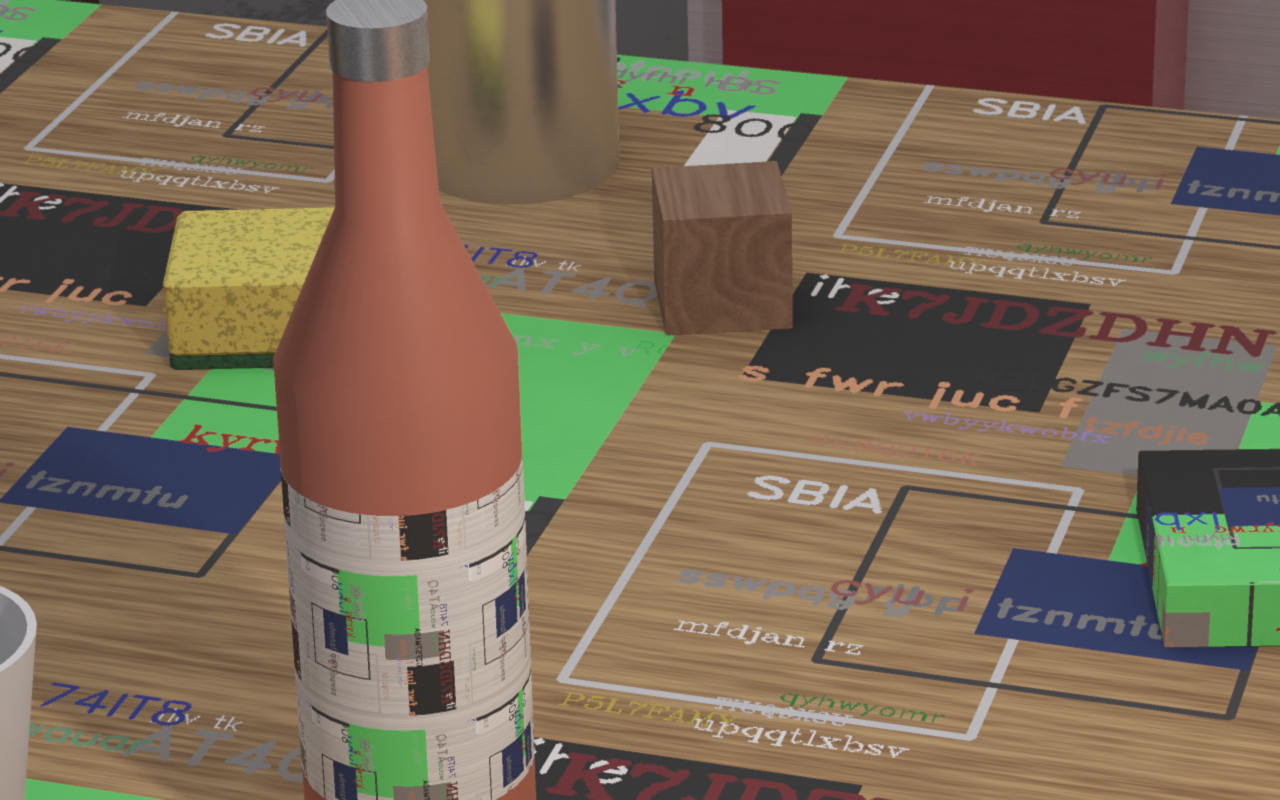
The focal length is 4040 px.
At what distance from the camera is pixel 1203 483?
1502 millimetres

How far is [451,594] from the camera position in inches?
49.35

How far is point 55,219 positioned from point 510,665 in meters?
0.586

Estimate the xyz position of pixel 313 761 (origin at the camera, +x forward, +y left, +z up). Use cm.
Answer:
(129.8, 10.5, -11.6)

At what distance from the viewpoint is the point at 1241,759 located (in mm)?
1382

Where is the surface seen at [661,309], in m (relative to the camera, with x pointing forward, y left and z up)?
(1.696, -0.009, 0.038)

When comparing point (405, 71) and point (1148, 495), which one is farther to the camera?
point (1148, 495)

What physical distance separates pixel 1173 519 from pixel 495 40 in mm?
437

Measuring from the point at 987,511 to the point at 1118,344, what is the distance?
154 mm

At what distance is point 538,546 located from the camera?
1.525 m

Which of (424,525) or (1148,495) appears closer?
(424,525)

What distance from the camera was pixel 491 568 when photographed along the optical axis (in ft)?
4.132

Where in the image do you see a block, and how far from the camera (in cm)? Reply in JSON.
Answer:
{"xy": [722, 248], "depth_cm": 166.6}

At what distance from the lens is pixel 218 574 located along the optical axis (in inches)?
59.50

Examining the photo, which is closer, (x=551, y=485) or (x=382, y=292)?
(x=382, y=292)

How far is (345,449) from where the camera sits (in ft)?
4.033

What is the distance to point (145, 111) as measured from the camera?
1.907 meters

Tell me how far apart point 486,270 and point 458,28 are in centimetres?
11.1
